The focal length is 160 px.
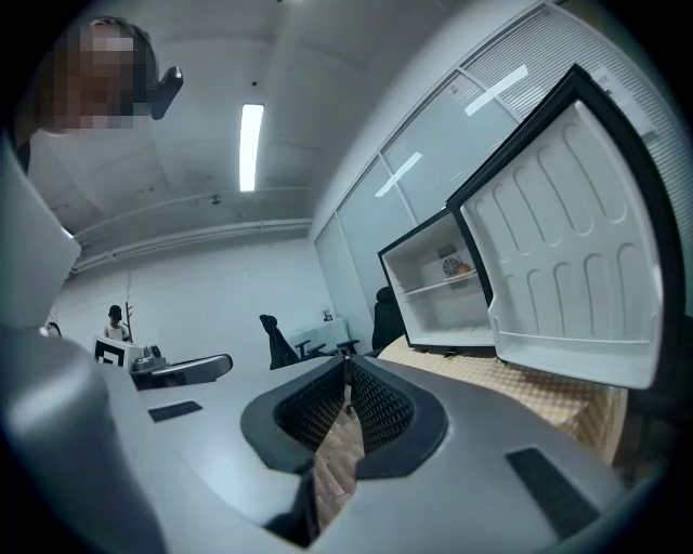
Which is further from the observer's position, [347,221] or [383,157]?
[347,221]

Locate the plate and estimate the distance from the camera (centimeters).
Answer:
[462, 267], 49.0 centimeters

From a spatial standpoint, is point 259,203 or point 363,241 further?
point 259,203

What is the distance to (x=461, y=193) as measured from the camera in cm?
31.8

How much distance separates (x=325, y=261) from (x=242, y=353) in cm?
218.4

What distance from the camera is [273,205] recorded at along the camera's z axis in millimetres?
2937

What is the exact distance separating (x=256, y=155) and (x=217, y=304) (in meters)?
2.380

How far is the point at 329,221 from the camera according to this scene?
2611mm

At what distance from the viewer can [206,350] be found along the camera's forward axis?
209.0cm

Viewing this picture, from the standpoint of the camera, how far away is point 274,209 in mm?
2948

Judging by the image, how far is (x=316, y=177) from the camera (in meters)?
2.641

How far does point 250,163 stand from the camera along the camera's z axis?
1517 mm

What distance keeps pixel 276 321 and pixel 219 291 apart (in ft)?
5.258

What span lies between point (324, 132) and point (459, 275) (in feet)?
9.519

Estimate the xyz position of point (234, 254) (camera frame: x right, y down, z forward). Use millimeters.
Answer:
(-2084, -407, 2668)

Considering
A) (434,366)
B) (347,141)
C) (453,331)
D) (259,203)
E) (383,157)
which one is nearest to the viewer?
(434,366)

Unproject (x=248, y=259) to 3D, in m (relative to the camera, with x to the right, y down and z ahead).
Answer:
(-1.828, -0.328, 2.759)

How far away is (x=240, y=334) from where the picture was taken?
2400 mm
